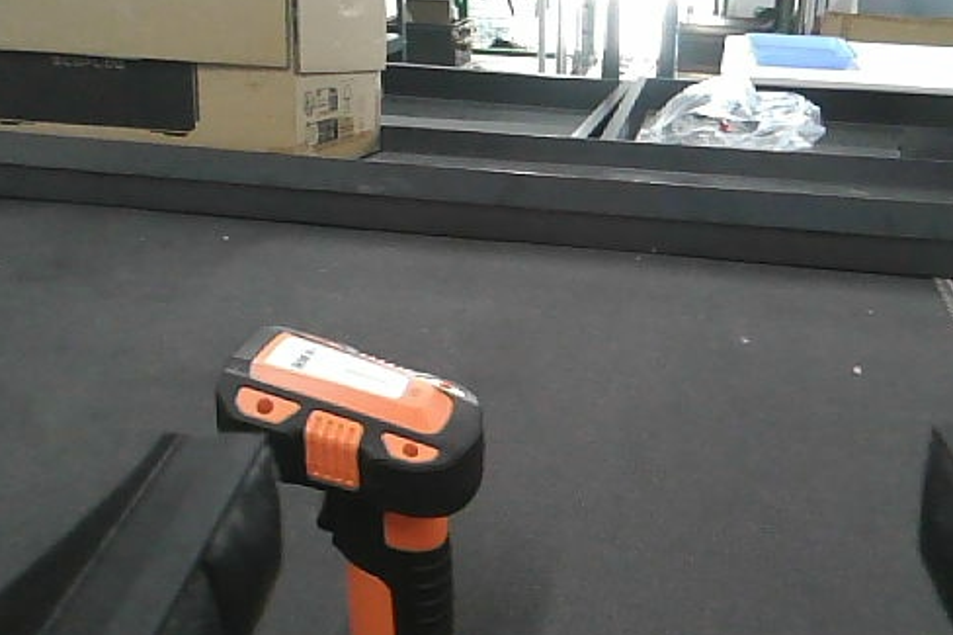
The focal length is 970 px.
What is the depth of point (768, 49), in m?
2.32
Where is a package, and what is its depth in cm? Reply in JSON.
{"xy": [725, 114], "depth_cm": 166.6}
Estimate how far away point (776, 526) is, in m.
0.58
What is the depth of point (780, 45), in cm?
234.8
